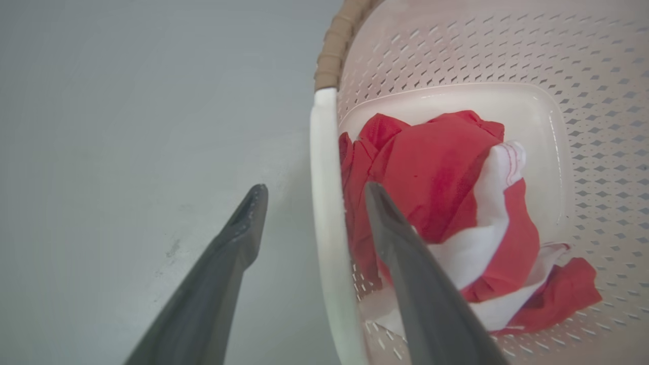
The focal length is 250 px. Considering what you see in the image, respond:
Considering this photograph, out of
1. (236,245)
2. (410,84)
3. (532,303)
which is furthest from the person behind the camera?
(410,84)

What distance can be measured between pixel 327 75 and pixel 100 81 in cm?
31.9

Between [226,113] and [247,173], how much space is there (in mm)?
71

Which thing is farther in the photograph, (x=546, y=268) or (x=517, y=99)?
(x=517, y=99)

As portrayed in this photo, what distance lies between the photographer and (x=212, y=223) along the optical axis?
25.9cm

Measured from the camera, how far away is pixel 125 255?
0.258 meters

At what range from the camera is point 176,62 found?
27.8 cm

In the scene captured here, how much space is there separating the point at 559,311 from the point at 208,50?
0.400 metres

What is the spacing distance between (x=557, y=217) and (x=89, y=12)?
1.908 ft

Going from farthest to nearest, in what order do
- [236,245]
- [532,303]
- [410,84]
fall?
[410,84], [532,303], [236,245]

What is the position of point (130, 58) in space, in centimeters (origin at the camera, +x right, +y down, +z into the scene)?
(-22.3, -13.3, 27.9)

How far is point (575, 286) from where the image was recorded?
0.175m

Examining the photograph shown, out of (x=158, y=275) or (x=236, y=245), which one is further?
(x=158, y=275)

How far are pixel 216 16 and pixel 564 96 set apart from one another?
380 millimetres

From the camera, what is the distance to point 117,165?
0.882ft

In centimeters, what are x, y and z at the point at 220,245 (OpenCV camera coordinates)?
(-3.1, 2.2, 7.5)

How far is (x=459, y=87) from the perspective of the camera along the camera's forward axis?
25.4 cm

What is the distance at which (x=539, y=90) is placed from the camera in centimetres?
25.3

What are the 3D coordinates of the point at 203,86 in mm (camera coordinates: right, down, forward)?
(-135, -97, 277)

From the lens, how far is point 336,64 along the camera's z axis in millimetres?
104

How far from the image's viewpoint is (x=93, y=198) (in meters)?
0.265

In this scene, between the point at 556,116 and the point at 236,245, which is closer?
the point at 236,245

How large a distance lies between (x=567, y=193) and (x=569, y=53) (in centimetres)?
14.8
